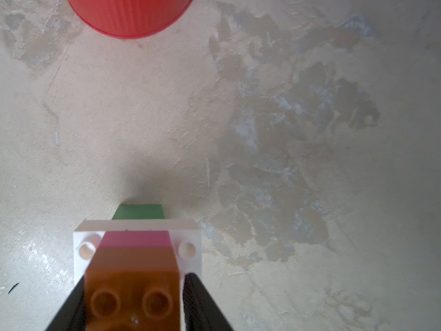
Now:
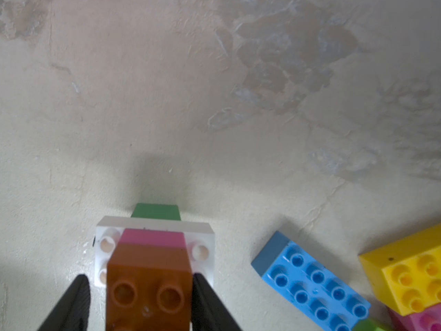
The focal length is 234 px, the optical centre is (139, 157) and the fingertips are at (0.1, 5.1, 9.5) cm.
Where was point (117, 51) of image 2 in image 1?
[110, 126]
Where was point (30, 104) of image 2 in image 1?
[7, 130]
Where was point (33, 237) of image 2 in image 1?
out of view
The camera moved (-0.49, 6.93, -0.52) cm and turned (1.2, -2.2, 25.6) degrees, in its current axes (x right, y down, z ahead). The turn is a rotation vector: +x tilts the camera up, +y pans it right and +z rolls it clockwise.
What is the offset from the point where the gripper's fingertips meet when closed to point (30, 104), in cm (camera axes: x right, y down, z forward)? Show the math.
Match in image 1: (7, 130)
Lens distortion: small
Without the rotation = (7, 130) rotated by (-1.2, 2.2, -25.6) degrees = (21, 192)
Disparity in y = 192 - 104 = 88 px
Pixels from centre = 192 - 157 = 35 px
Depth = (focal length * move down - pixels from centre * move ahead) / disparity = (234 * 6.93 - 35 * (-0.52)) / 88 = (1621.62 - (-18.2)) / 88 = 1639.82 / 88 = 18.6 cm
Right of the camera: about -8.7 cm
Down from the camera: about -3.9 cm
Offset = (right, down, depth) - fingertips = (-8.7, -3.9, 18.6) - (0.1, 5.1, 9.5) = (-8.8, -9.0, 9.1) cm
Is that point where the fingertips would close? no
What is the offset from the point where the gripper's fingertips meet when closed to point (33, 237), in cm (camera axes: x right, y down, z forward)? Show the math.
Match in image 1: out of view, so can't triangulate
Depth by eye: about 19.3 cm
Right of the camera: about -8.8 cm
Down from the camera: about 6.2 cm
Offset = (right, down, depth) - fingertips = (-8.8, 6.2, 19.3) - (0.1, 5.1, 9.5) = (-8.9, 1.1, 9.8) cm
Is that point where the fingertips would close? no
